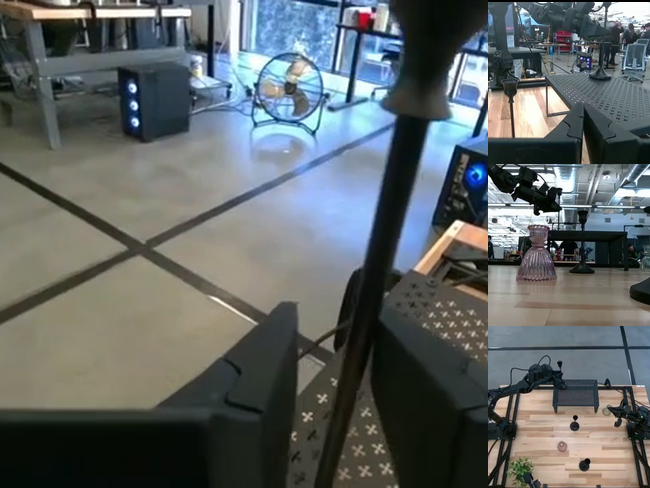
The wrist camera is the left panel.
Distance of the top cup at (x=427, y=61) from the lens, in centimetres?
6.7
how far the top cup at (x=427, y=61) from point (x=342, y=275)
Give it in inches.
79.5
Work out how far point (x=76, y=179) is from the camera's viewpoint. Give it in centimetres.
273.4
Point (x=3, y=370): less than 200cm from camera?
Yes
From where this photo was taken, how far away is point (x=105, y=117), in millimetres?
3705
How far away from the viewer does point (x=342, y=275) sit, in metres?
2.031
